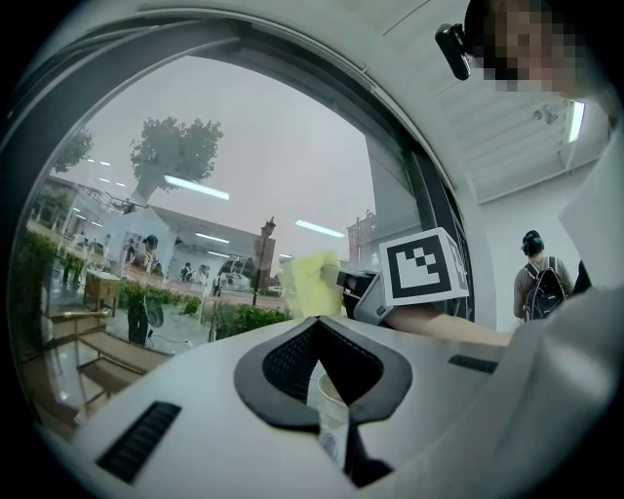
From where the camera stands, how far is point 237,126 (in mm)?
515

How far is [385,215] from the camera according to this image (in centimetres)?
87.6

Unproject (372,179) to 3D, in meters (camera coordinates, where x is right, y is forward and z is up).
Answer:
(0.384, 0.897, 0.454)

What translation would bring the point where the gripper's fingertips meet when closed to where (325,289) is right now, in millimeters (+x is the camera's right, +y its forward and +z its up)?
(9, 135, -19)

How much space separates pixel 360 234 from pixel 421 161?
1011mm

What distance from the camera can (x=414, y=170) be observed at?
3.441 ft

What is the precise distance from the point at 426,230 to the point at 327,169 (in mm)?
810

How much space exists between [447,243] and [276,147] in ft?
2.42

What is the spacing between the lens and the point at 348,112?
35.09 inches

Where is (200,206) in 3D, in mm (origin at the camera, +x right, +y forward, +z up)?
(-400, 427, 145)

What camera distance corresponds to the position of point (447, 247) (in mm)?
105

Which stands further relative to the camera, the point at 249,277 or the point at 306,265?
the point at 249,277

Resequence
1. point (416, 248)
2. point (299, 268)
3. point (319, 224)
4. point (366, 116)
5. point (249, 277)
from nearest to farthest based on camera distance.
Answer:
point (416, 248) → point (299, 268) → point (249, 277) → point (319, 224) → point (366, 116)

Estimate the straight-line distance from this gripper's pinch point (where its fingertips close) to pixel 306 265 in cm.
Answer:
13.9

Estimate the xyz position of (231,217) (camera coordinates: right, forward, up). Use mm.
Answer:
(-296, 475, 106)

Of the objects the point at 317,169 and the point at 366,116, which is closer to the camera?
the point at 317,169

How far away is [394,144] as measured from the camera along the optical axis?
3.636 feet

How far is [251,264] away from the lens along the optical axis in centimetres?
48.9

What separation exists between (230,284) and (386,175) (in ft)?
3.90

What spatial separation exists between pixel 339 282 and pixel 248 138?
711 mm

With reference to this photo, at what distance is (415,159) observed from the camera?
1.06 meters

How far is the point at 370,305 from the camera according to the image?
0.14m

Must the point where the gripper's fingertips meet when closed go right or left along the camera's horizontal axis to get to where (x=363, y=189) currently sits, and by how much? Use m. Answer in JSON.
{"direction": "right", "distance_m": 0.280}

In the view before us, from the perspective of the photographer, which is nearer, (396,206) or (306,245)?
(306,245)

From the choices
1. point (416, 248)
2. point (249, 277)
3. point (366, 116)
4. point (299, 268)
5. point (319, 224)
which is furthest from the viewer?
point (366, 116)

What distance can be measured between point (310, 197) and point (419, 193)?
3.112 feet
